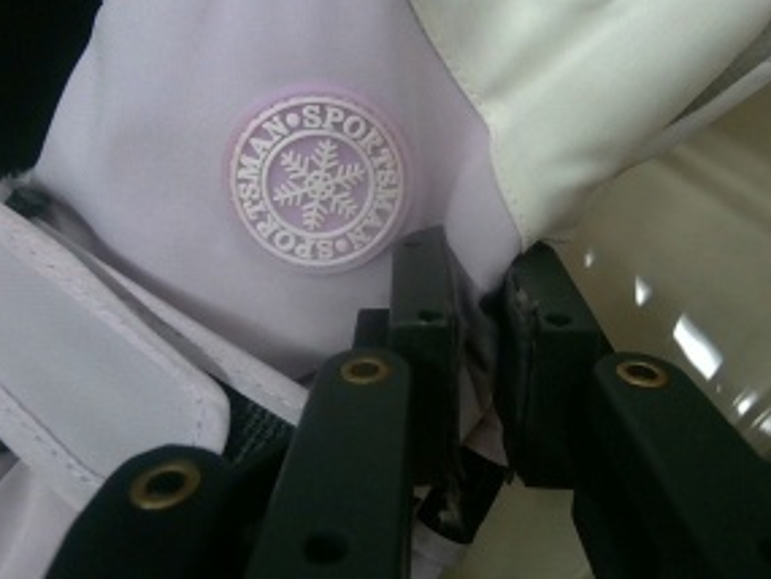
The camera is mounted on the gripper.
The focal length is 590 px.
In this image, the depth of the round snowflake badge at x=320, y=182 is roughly 9.3 cm.
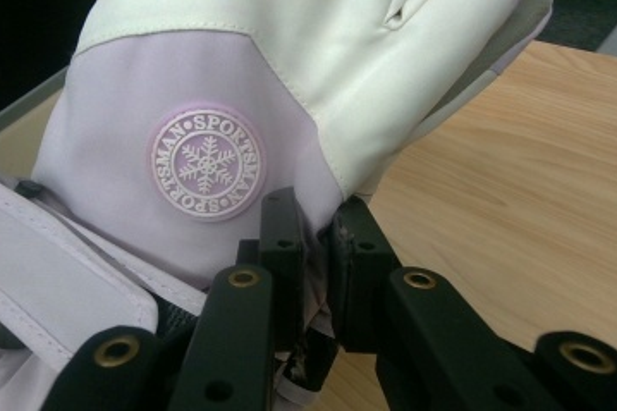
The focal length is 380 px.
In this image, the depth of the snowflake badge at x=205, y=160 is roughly 9.2 cm.
